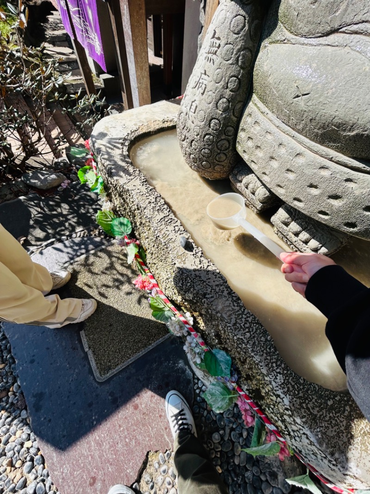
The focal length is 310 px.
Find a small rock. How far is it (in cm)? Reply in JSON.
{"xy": [43, 179], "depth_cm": 177.8}
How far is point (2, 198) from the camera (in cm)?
176.1
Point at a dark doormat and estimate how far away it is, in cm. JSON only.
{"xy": [113, 312], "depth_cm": 135.5}
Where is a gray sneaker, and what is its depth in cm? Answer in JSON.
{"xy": [179, 414], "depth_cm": 113.7}
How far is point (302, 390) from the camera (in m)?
0.774
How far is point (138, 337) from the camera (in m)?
1.296
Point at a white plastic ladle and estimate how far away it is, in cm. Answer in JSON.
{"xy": [242, 223], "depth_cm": 94.2}
